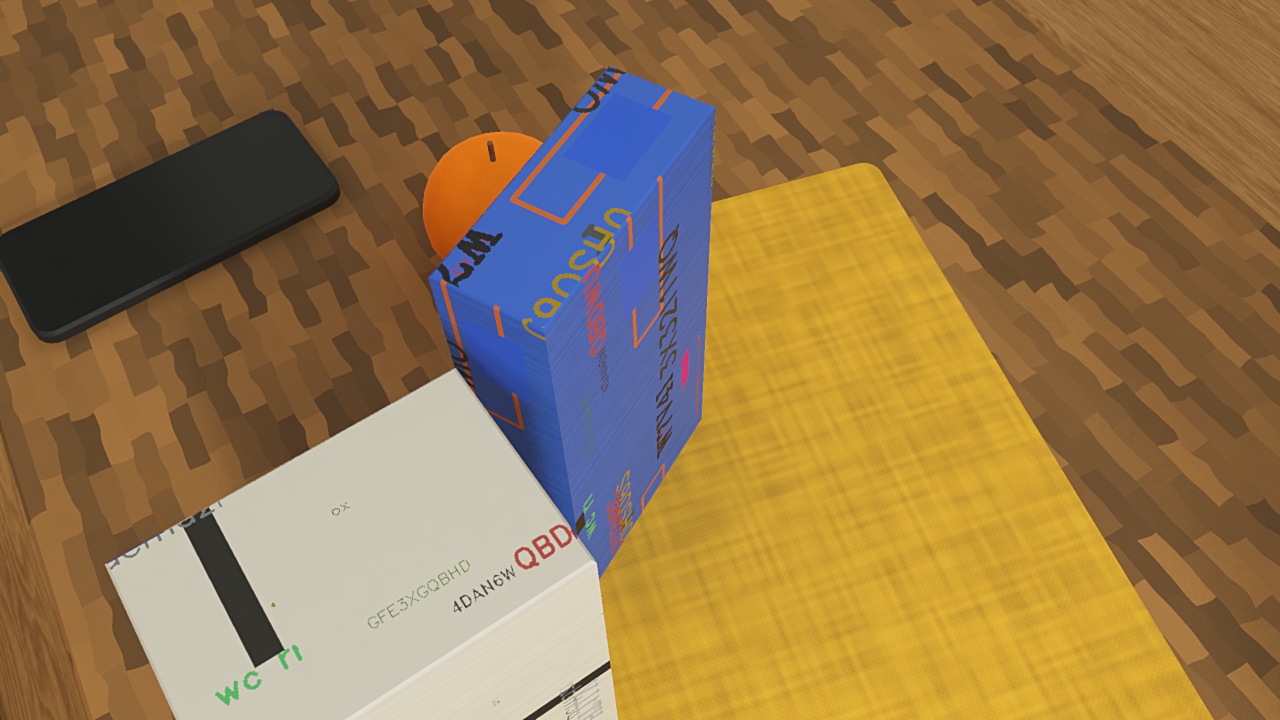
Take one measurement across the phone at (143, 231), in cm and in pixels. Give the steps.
Actual size ~ 15.0 cm
Edge pixels: (14, 296), (312, 147)
Apparent size = sqrt((312 - 14)**2 + (296 - 147)**2) = 333 px
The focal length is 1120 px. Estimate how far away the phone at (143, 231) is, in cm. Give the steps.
Distance = focal length * actual size / apparent size = 1120 * 15.0 / 333 = 50.5 cm
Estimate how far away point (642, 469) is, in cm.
42.1
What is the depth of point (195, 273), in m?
0.52
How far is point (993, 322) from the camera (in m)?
0.50
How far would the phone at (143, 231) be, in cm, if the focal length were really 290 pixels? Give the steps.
Distance = focal length * actual size / apparent size = 290 * 15.0 / 333 = 13.1 cm
